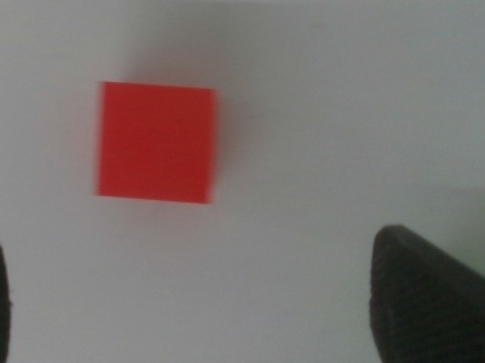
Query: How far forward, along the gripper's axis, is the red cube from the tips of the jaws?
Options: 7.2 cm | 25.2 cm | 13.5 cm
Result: 13.5 cm
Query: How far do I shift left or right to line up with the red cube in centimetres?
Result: left: 1.1 cm
